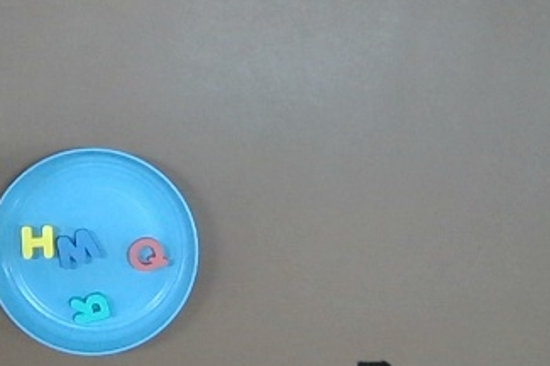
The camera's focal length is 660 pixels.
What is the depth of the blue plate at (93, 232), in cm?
63.1
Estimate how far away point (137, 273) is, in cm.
63.5
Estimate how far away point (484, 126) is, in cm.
65.4
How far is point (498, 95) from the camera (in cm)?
65.3
